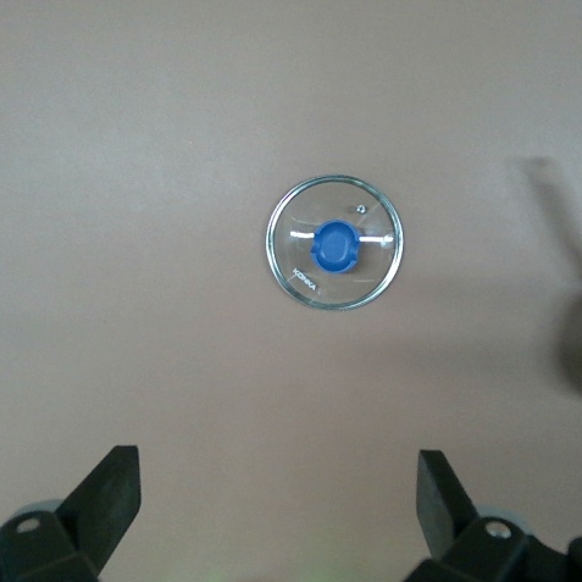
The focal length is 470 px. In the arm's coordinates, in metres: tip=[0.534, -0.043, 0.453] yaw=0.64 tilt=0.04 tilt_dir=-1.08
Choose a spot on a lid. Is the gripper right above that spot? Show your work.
Lid: at (333, 231)
Where the gripper would land: (303, 300)
Gap right in the image ≈ 0.037 m
Gap up in the image ≈ 0.088 m
Image right, in the arm's axes = (cos(yaw), sin(yaw)) = (cos(0.64), sin(0.64)) = (0.802, 0.597)
Image up, in the arm's axes = (-sin(yaw), cos(yaw)) = (-0.597, 0.802)
Move = gap right × image right + gap up × image up = 0.037 × (0.802, 0.597) + 0.088 × (-0.597, 0.802) = (-0.023, 0.093) m
Goal = tip + move = (0.534, -0.043) + (-0.023, 0.093) = (0.511, 0.050) m
Length of the move = √((-0.023)² + 0.093²) = 0.096 m
Lined up (within 0.02 m)? 0.096 ≥ 0.02, so no
